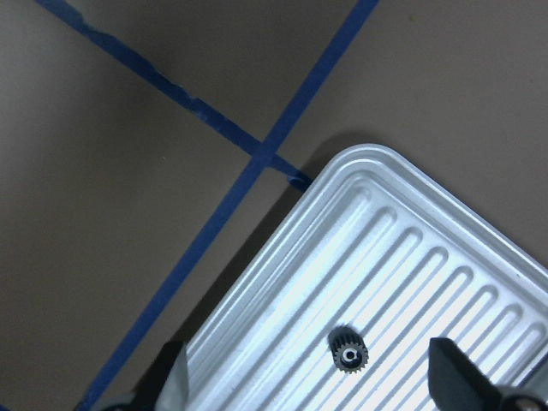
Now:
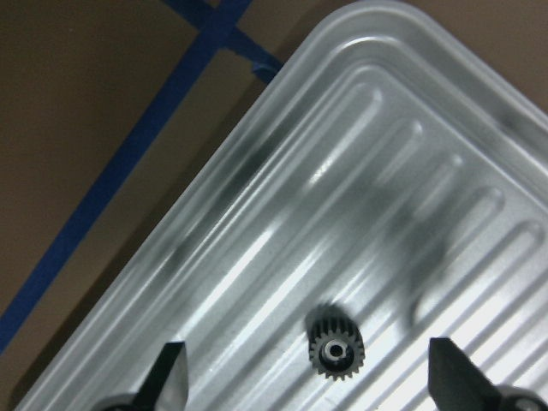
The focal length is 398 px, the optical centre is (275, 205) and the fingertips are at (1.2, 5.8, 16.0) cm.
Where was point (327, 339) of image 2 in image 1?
[344, 348]
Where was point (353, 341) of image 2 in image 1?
[361, 348]
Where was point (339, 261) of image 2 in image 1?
[348, 298]
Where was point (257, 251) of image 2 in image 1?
[294, 295]
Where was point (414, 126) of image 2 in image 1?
[391, 212]
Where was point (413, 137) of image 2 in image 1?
[391, 218]
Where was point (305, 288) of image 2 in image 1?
[327, 316]
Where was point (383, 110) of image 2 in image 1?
[371, 202]
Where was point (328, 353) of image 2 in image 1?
[345, 357]
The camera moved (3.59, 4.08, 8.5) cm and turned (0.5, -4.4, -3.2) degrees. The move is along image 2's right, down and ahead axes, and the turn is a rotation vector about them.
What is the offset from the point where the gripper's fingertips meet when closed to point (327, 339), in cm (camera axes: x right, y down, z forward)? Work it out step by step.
Match in image 1: (344, 348)
Lens distortion: small
Corrected for the turn = (344, 348) rotated by (-0.5, 4.4, 3.2) degrees = (368, 359)
Disparity in x = 368 − 327 = 41 px
Pixels from centre = 368 − 275 = 93 px
Depth = (focal length × move right − pixels from centre × move ahead) ÷ disparity = (398 × 3.59 − 93 × 8.5) ÷ 41 = (1428.82 − 790.5) ÷ 41 = 638.32 ÷ 41 = 15.6 cm
Right of the camera = (x − centre x) × depth ÷ focal length = (327 − 275) × 15.6 ÷ 398 = 2.0 cm
Down from the camera = (y − centre y) × depth ÷ focal length = (339 − 205) × 15.6 ÷ 398 = 5.3 cm
Offset = (right, down, depth) − fingertips = (2.0, 5.3, 15.6) − (1.2, 5.8, 16.0) = (0.8, -0.5, -0.4) cm
Between the fingers? yes
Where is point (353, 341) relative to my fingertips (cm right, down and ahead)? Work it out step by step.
Match in image 1: (361, 348)
Lens distortion: small
Corrected for the turn = (361, 348) rotated by (-0.5, 4.4, 3.2) degrees = (385, 360)
Disparity in x = 385 − 353 = 32 px
Pixels from centre = 385 − 275 = 110 px
Depth = (focal length × move right − pixels from centre × move ahead) ÷ disparity = (398 × 3.59 − 110 × 8.5) ÷ 32 = (1428.82 − 935) ÷ 32 = 493.82 ÷ 32 = 15.4 cm
Right of the camera = (x − centre x) × depth ÷ focal length = (353 − 275) × 15.4 ÷ 398 = 3.0 cm
Down from the camera = (y − centre y) × depth ÷ focal length = (341 − 205) × 15.4 ÷ 398 = 5.3 cm
Offset = (right, down, depth) − fingertips = (3.0, 5.3, 15.4) − (1.2, 5.8, 16.0) = (1.8, -0.5, -0.6) cm
Between the fingers? yes
